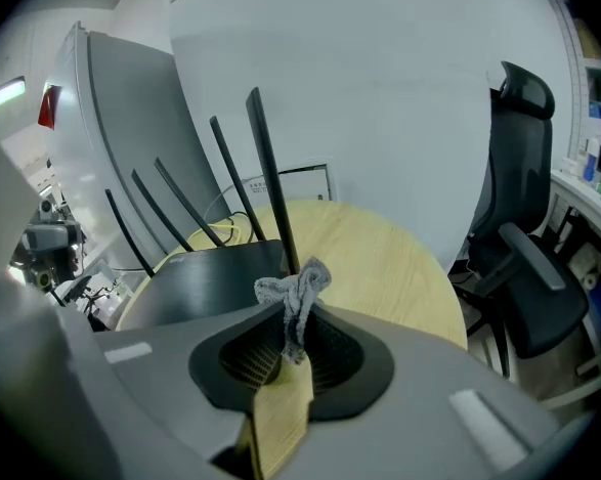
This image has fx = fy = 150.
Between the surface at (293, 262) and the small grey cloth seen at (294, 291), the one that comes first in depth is the small grey cloth seen at (294, 291).
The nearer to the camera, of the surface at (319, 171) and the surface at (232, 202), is the surface at (319, 171).
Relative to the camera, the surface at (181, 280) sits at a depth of 191 mm.
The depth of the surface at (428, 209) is 371 mm.
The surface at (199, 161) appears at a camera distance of 577 mm.
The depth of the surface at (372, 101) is 254 mm.
